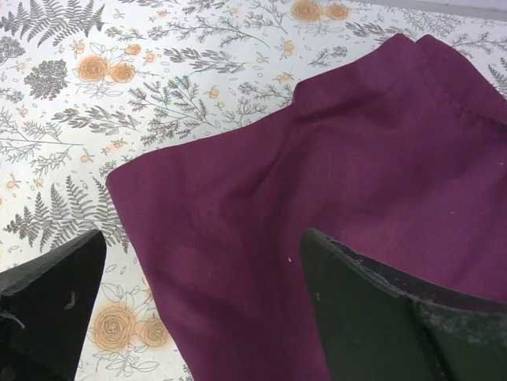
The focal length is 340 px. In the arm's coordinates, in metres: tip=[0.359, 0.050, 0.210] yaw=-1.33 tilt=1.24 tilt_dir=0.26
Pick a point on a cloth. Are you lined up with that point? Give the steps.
Cloth: pixel (390, 163)
Going straight down, the gripper lands at: (212, 276)
Error right in the image ≈ 0.159 m
Error up in the image ≈ 0.098 m
Image right, in the arm's axes = (cos(yaw), sin(yaw)) = (cos(-1.33), sin(-1.33)) = (0.238, -0.971)
Image up, in the arm's axes = (-sin(yaw), cos(yaw)) = (0.971, 0.238)
Move = error right × image right + error up × image up = 0.159 × (0.238, -0.971) + 0.098 × (0.971, 0.238) = (0.133, -0.131) m
Target = tip + move = (0.359, 0.050) + (0.133, -0.131) = (0.492, -0.081) m
Distance to move = √(0.133² + (-0.131)²) = 0.187 m
Lined up (within 0.02 m)? 0.187 ≥ 0.02, so no
